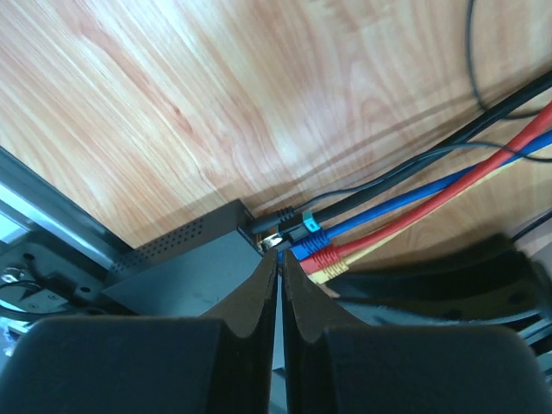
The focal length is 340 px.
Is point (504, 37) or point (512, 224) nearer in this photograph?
point (504, 37)

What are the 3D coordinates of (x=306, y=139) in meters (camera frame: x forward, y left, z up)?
(0.169, -0.012, 0.035)

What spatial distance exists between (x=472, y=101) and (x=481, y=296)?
4.20 inches

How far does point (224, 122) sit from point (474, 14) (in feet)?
0.376

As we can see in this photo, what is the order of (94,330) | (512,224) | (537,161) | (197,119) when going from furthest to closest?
(512,224)
(537,161)
(197,119)
(94,330)

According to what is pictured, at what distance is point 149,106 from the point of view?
153mm

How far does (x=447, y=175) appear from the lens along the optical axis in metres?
0.189

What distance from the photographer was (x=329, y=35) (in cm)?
13.7

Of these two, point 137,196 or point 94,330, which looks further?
point 137,196

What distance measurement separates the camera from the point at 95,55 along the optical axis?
137mm

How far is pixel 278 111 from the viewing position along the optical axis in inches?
6.22

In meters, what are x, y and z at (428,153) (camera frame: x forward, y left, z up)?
(0.169, -0.074, 0.028)

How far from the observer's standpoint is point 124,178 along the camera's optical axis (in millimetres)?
179

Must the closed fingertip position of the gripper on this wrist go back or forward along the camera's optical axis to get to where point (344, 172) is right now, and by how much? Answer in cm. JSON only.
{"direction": "forward", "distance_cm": 3.5}

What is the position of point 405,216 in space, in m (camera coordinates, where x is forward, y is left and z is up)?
(0.189, -0.070, -0.004)

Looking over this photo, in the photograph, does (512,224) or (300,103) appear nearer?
(300,103)

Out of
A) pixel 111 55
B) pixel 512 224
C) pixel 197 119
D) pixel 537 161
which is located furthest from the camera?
pixel 512 224

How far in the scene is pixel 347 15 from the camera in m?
0.132

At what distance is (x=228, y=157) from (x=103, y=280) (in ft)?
0.438

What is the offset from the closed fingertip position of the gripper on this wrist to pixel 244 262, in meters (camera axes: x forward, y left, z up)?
(0.042, 0.020, -0.010)

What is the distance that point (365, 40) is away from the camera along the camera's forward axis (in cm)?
13.9

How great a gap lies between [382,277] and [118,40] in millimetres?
204

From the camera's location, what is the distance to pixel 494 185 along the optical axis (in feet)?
0.642

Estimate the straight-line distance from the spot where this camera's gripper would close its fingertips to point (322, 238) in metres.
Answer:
0.051

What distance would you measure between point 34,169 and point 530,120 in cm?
25.5

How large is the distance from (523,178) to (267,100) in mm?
156

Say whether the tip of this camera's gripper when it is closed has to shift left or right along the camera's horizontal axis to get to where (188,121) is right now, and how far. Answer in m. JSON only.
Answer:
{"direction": "left", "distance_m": 0.043}
